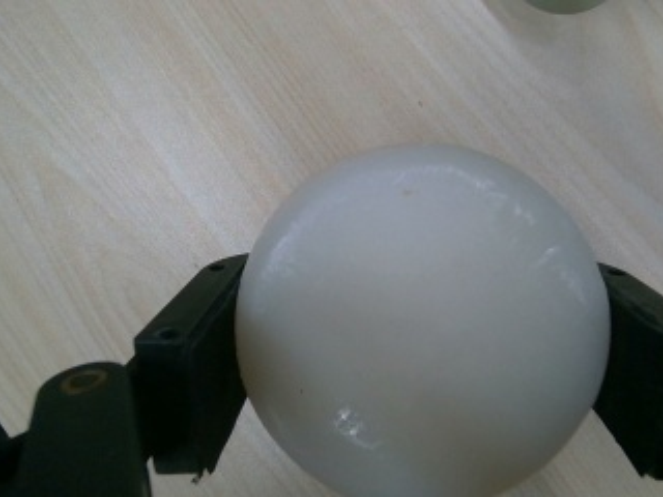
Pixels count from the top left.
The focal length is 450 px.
Question: The spot at pixel 641,230 — depth (centimeters)? Just the number.
Answer: 13.7

Question: Estimate depth: the ball at pixel 423,319. Answer in centimeters. Just the number.
Answer: 7.1

Question: How far is the spot at pixel 465,313 from where the picture was taken (centimeters)? Just the number.
Answer: 7.0

Question: Estimate the camera's range to the spot at pixel 365,38. Answer in centimeters. Just the number.
Answer: 14.7

Question: Quick one: depth of the spot at pixel 579,88 (centimeters)? Just the number.
Answer: 13.8

Question: Please give distance of the ball at pixel 423,319 from the spot at pixel 630,112. Answer in centimeters. Just the number.
Answer: 11.7

